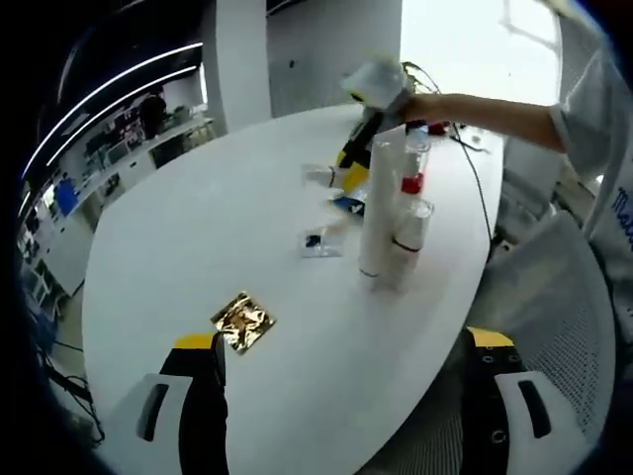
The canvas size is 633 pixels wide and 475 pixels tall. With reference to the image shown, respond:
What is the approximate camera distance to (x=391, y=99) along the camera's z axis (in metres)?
0.20

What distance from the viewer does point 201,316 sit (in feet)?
0.73

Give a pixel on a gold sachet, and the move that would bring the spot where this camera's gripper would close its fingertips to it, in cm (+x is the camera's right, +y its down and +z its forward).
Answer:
(242, 321), offset (-11.2, 4.4, 10.1)

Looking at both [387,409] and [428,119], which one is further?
[428,119]

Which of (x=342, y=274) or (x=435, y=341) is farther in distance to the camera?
(x=342, y=274)

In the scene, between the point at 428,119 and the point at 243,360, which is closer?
the point at 243,360

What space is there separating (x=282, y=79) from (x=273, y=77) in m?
0.18

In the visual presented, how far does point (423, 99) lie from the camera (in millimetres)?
219

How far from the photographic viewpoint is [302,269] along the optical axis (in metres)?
0.28

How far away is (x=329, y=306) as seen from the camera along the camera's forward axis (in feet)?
0.80

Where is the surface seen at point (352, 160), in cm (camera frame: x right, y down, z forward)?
(2.4, -12.8, 30.7)

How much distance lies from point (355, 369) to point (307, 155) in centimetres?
54.2

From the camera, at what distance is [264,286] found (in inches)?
10.32

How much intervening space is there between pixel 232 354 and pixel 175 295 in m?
0.14

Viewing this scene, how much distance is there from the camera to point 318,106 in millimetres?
2477

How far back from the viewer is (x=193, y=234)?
13.22 inches

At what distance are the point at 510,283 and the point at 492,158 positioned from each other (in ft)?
2.43

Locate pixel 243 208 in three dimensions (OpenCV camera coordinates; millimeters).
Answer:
(-186, -70, 385)
